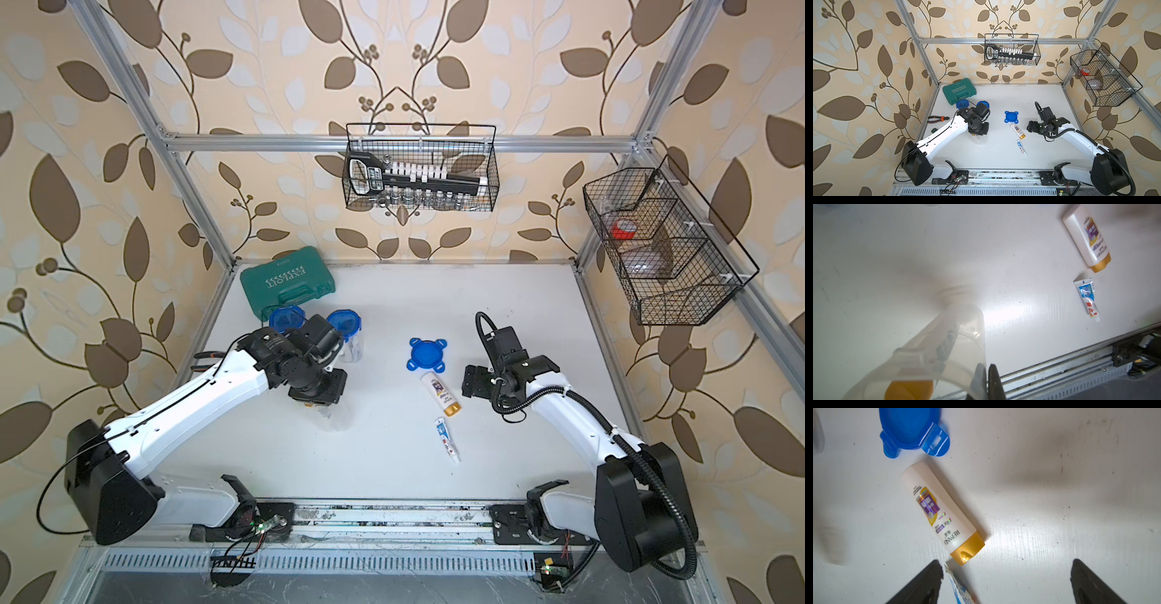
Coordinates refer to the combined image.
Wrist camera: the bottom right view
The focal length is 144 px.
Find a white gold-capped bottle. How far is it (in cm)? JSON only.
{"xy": [941, 511], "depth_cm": 16.3}
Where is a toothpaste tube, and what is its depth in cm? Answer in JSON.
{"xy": [963, 596], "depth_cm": 18.6}
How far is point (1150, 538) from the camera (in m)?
0.134
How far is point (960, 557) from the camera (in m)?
0.162
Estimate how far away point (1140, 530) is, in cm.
13.6
